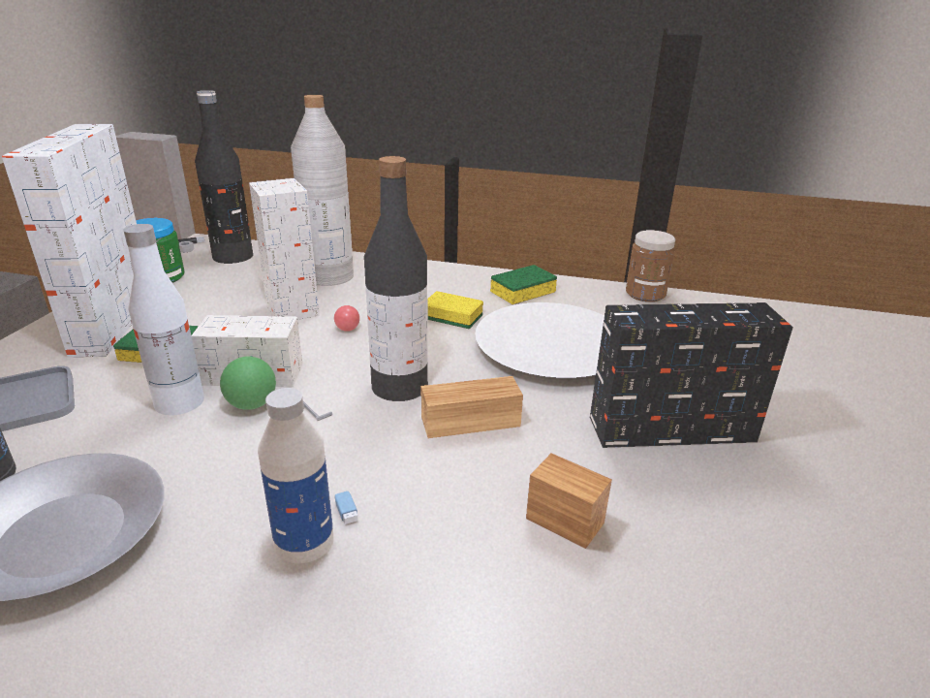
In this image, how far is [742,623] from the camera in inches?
21.87

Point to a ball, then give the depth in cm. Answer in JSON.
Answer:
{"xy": [247, 382], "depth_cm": 77.4}

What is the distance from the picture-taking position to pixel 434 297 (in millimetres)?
1051

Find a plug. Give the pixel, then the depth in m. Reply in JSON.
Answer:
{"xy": [346, 507], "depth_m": 0.650}

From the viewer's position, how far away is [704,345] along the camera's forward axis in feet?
2.303

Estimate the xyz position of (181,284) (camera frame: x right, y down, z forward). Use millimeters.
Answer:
(-500, -114, 1137)

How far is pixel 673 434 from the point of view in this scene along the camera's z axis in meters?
0.761

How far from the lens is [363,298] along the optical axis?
1105mm

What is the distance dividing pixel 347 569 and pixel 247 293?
0.653 meters

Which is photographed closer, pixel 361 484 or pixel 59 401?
pixel 361 484

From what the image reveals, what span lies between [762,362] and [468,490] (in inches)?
14.08

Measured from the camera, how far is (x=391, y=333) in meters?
0.786

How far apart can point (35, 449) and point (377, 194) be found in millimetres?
4173

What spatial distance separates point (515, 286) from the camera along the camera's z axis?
1.087 m

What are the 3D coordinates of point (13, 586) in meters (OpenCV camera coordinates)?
(-0.394, 0.206, 0.561)

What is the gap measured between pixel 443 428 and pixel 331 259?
0.481 m

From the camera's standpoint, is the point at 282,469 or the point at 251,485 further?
the point at 251,485

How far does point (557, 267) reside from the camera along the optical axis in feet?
11.754

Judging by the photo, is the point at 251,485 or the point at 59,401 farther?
the point at 59,401
